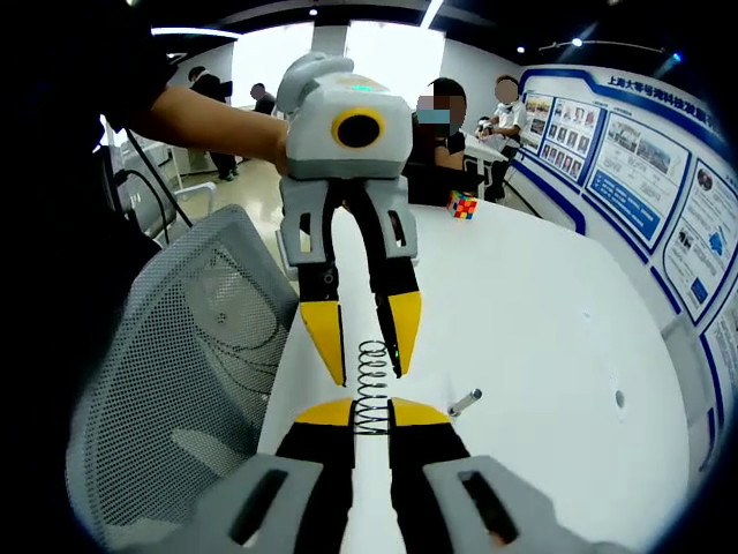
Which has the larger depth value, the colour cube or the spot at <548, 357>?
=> The colour cube.
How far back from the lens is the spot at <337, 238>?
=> 18.0 inches.
